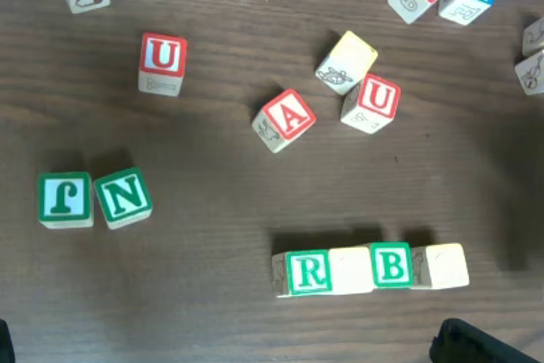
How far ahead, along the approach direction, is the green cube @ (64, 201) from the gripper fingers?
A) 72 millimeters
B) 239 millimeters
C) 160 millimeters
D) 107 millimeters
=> C
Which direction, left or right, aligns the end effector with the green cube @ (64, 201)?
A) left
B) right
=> A
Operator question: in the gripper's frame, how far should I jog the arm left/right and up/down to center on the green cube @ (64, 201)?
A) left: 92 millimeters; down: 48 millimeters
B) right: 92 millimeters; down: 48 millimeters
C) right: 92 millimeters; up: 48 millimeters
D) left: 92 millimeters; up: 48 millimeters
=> A
